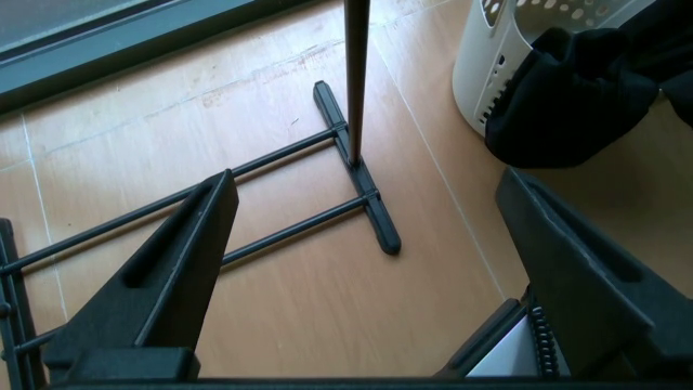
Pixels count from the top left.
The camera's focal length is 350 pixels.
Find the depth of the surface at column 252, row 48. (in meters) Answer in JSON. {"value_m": 0.843}
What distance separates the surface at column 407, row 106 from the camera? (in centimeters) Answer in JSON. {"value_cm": 80.4}
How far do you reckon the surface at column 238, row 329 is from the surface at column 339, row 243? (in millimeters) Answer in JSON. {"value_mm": 266}
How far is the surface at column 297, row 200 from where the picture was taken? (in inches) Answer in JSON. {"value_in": 30.0}
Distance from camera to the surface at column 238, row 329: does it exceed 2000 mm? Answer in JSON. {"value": false}
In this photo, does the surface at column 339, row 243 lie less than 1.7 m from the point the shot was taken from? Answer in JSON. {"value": true}
